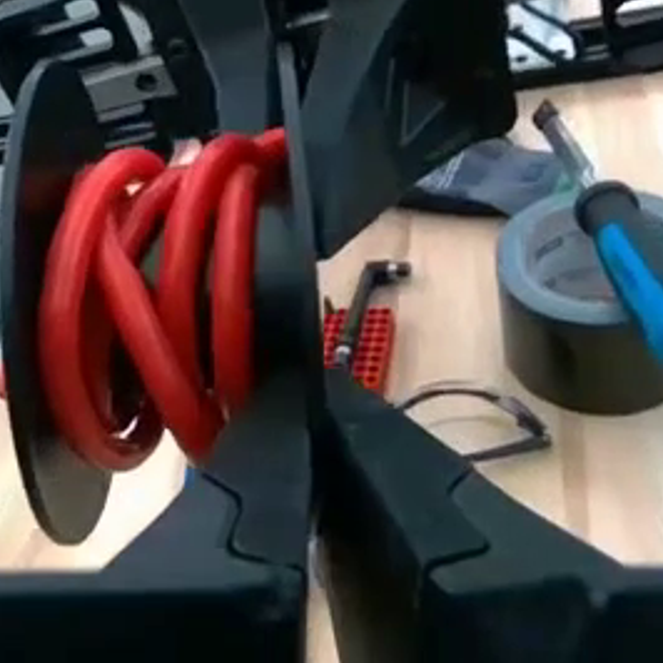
If the red coil and the grey tape roll were both pushed rightward across the camera's view, which of the grey tape roll or the red coil would be in the lead?
the grey tape roll
Does the grey tape roll fail to be nearer the camera than the red coil?
yes
Viewed from the camera, which direction does the grey tape roll move if it trades places with the red coil: right or left?
left
Which thirds line would the dark round disc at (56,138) have to cross the centre of the frame to reach: left or right?
right
